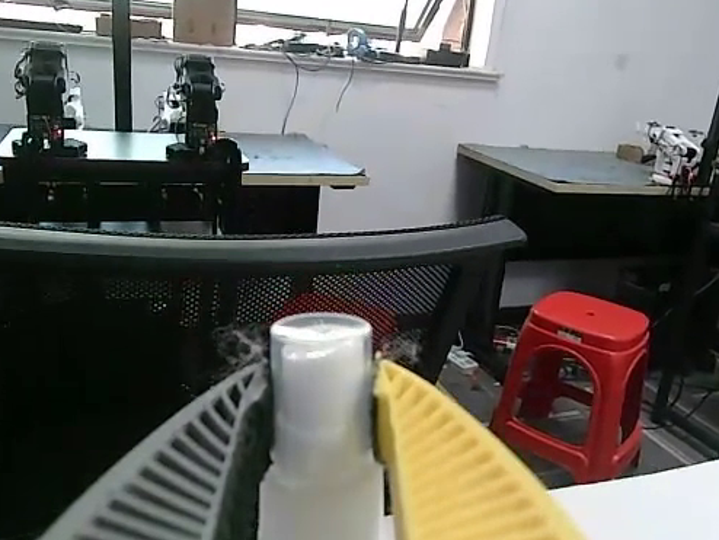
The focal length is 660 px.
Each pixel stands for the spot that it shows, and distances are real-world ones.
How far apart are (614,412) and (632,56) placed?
135.2 centimetres

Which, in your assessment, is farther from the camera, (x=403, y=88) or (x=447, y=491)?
(x=403, y=88)

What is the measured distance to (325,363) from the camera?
12.3 centimetres

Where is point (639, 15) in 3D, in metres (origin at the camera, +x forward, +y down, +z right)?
(2.270, -0.882, 0.969)

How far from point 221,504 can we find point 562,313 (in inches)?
69.98

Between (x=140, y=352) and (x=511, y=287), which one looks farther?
(x=511, y=287)

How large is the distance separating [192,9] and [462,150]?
979 mm

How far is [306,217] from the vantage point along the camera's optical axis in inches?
67.30

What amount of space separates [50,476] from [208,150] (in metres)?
0.665

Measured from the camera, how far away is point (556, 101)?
2.321 metres

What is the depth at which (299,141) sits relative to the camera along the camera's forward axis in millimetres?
1836

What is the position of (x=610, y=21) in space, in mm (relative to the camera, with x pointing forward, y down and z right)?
(2253, -856, 863)

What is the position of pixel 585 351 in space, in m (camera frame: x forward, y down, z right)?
(1.658, 0.201, 0.561)

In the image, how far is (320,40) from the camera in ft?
6.734

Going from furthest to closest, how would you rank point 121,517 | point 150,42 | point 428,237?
point 150,42 > point 428,237 > point 121,517

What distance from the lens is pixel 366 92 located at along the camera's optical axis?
6.913 ft

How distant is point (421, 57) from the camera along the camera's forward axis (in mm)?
2168

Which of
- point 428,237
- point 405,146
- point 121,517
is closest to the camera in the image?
point 121,517

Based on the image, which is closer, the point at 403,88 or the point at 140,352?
the point at 140,352

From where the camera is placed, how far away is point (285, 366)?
0.123 metres

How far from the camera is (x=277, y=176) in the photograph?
1.464 m

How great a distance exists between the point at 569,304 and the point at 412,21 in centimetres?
104.4

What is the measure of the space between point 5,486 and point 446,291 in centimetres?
38.8
